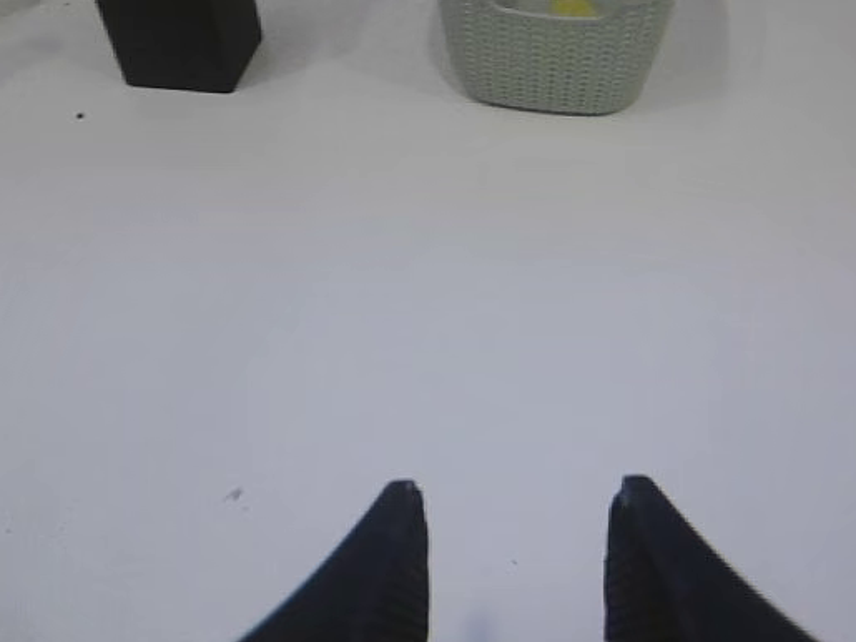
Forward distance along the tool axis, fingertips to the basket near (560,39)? About 16 inches
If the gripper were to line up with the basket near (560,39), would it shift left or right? Right
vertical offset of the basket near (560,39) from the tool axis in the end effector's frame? Up 1 inch
